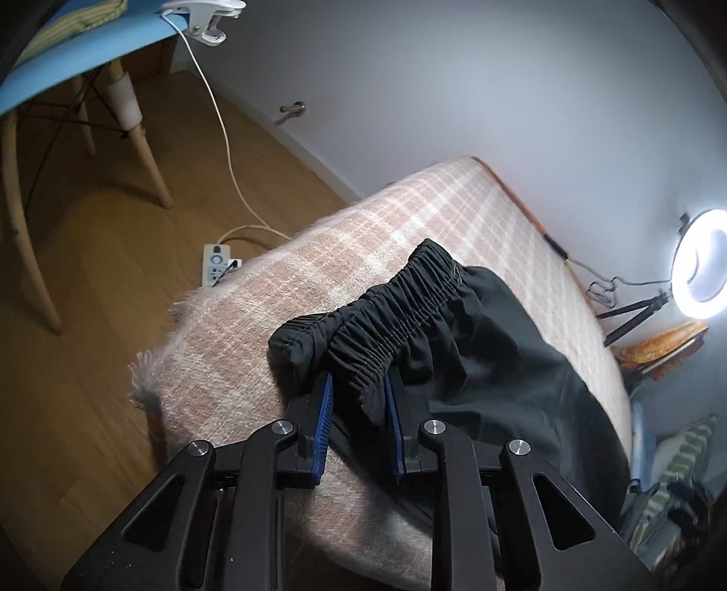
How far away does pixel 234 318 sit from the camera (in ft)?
0.392

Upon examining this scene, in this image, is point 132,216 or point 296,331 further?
point 132,216

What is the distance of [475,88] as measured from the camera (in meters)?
0.416

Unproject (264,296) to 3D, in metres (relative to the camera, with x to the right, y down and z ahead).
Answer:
(-0.046, -0.002, 0.132)

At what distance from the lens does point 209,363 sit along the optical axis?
4.14 inches

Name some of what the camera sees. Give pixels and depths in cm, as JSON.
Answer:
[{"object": "checked blanket", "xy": [363, 236], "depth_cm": 18.7}]

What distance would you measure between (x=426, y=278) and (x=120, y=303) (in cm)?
50.9

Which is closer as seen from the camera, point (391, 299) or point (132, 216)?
point (391, 299)

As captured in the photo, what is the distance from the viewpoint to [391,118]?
557mm

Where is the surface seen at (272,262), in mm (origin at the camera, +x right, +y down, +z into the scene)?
(-47, -21, 147)

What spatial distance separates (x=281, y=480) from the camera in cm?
6.4

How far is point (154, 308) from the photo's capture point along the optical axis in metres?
0.394

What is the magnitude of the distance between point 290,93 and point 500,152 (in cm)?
60.1

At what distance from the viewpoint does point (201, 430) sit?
0.092 metres

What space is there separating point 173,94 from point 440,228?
106.2cm

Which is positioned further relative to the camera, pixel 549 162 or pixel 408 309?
pixel 549 162

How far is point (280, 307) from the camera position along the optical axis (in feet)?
0.437

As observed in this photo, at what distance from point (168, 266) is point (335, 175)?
0.504 m
